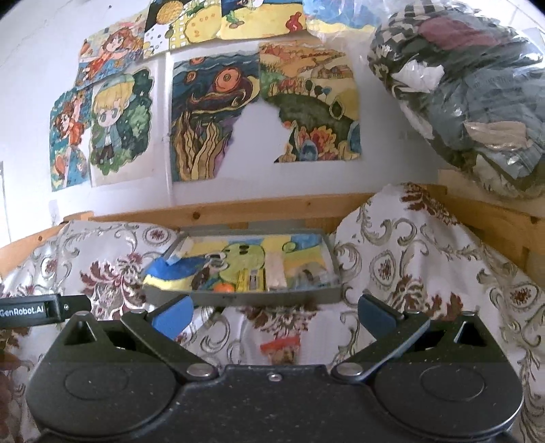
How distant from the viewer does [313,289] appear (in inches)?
15.72

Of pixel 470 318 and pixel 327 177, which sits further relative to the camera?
pixel 327 177

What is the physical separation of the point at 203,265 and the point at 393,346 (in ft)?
1.705

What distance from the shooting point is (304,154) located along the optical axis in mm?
661

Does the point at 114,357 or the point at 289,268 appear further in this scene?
the point at 289,268

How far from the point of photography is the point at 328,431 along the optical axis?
0.037 m

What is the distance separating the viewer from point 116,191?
0.687 m

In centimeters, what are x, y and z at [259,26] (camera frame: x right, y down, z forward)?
(-4.5, -60.7, 55.8)

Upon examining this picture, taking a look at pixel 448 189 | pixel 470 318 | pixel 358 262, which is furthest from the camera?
pixel 448 189

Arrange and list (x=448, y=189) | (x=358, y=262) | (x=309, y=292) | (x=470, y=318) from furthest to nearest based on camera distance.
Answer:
1. (x=448, y=189)
2. (x=358, y=262)
3. (x=309, y=292)
4. (x=470, y=318)

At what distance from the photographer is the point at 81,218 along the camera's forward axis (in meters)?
0.621

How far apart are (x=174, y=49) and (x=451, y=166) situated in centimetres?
88.1

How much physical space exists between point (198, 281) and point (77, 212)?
62.6 cm

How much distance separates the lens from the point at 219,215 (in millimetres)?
636

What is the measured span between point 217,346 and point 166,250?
0.946 ft

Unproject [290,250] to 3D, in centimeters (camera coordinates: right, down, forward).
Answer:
(3.6, 3.5, 59.9)

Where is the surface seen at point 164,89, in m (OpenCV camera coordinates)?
(-0.329, -0.432, 0.614)

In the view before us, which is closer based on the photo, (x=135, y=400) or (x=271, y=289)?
(x=135, y=400)

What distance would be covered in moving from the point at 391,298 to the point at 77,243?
0.633 meters

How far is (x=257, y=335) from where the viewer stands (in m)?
0.372

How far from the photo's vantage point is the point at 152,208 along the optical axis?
69.8 centimetres

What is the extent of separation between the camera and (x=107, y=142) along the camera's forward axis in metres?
0.650

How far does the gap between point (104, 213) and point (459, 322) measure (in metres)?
0.899
